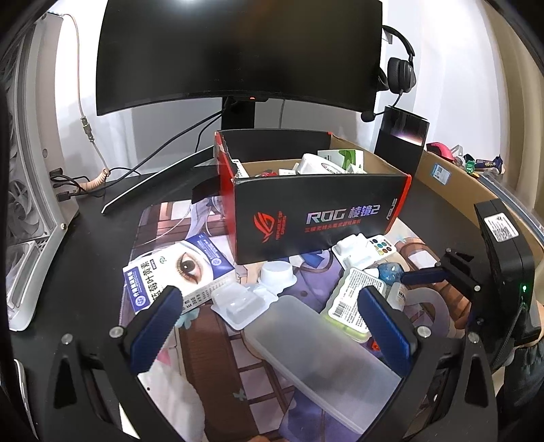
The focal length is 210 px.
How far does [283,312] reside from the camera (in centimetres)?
17.1

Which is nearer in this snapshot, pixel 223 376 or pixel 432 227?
pixel 223 376

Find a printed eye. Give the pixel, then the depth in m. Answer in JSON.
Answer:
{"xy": [188, 267], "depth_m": 0.189}

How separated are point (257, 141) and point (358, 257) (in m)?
0.265

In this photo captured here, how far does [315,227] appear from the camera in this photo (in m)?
0.229

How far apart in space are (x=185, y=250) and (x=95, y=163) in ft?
1.858

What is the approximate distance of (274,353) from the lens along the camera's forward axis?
14.0cm

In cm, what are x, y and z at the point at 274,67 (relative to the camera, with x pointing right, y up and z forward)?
(0.7, 30.0, 31.0)

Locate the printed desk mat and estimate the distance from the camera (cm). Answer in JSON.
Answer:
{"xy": [203, 343], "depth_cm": 15.5}

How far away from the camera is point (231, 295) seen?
0.571ft

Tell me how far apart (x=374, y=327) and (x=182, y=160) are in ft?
1.549

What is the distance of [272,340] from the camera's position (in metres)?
0.150

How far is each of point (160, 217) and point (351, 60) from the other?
1.631 feet

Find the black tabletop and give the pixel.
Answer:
[88,245]

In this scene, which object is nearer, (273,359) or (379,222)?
(273,359)

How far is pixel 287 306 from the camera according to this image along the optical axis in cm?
17.6

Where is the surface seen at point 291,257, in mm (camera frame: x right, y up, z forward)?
(26, -37, 249)

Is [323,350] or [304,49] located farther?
[304,49]

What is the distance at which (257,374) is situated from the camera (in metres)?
0.139

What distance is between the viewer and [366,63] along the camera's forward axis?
33.4 centimetres
